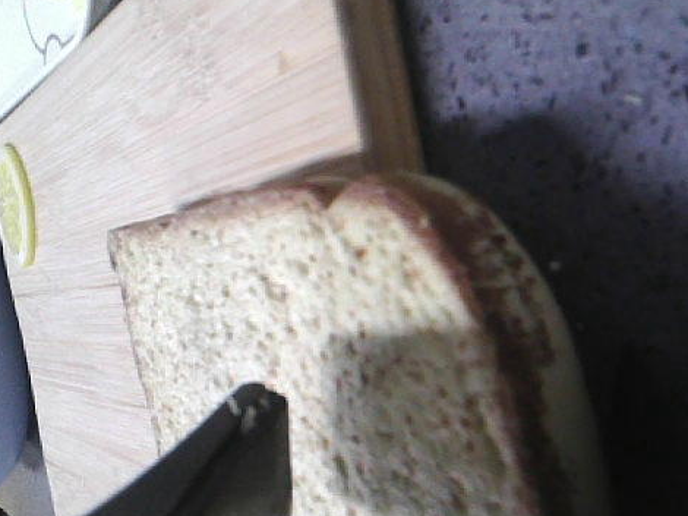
The along-axis distance from the fingertips to the lemon slice at column 12, row 185 works out to 22 centimetres.
Aligning the TCP with the lemon slice at column 12, row 185 requires a shift to the left.
Relative to the gripper, the wooden cutting board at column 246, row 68 is on the left.
In tool coordinates, the vertical delta from the gripper's pointing axis to the wooden cutting board is 5 centimetres up.
In my own camera frame, to point at the bread at column 414, row 346 I have to go up.
